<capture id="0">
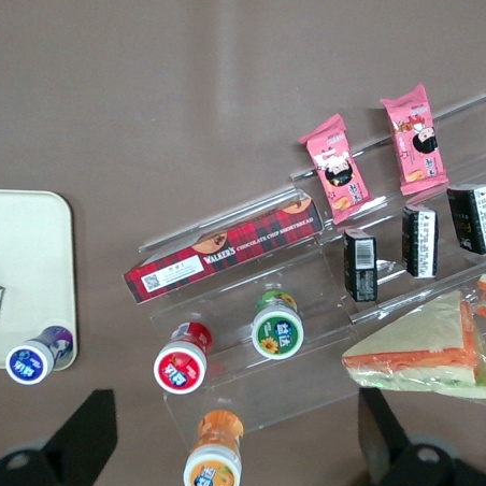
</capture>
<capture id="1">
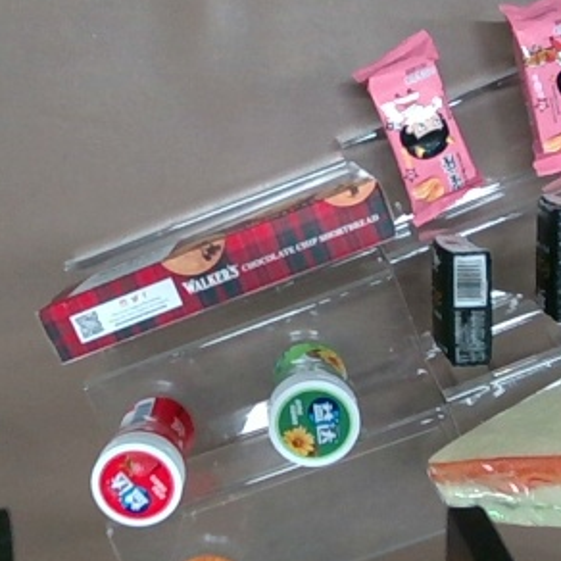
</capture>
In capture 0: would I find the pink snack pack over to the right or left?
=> right
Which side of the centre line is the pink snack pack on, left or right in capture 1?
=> right
